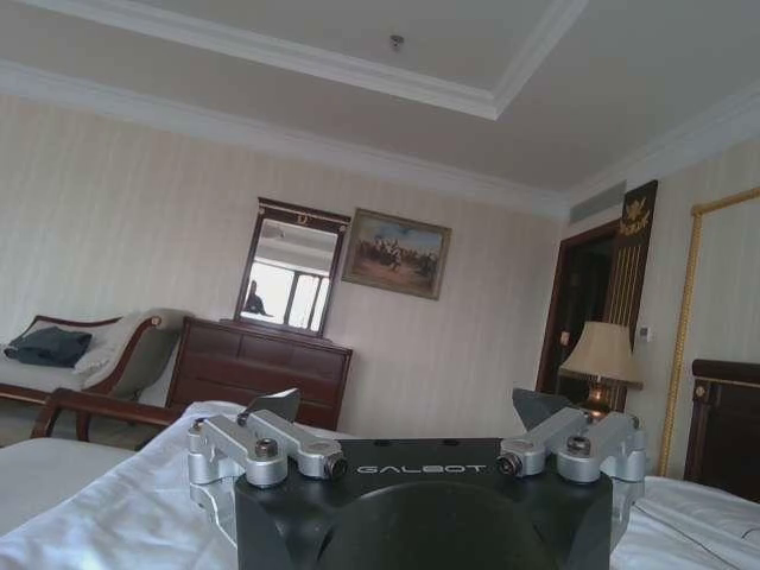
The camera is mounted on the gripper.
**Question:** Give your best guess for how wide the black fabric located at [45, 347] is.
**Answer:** 25 centimeters

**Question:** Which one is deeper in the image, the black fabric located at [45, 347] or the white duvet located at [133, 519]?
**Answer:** The black fabric

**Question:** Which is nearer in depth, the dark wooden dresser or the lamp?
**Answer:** The lamp

